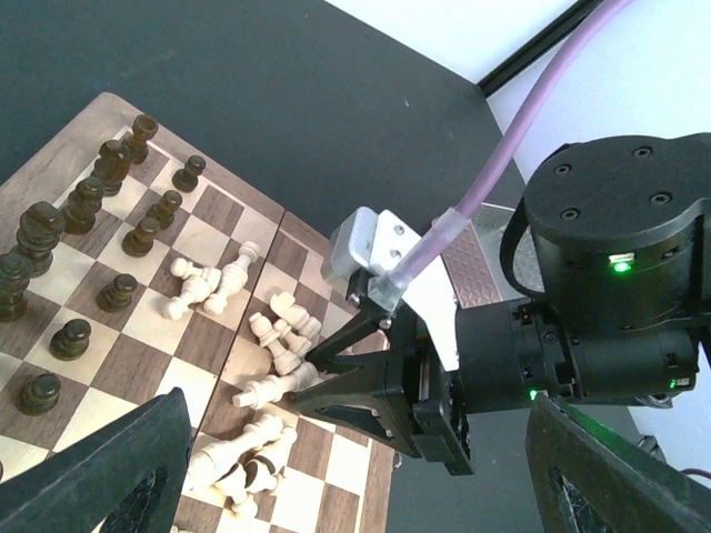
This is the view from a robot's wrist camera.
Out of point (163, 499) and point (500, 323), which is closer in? point (163, 499)
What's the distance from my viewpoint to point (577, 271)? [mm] 157 mm
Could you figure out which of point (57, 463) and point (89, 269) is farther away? point (89, 269)
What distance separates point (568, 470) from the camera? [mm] 76 mm
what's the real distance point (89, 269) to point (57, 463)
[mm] 198 mm
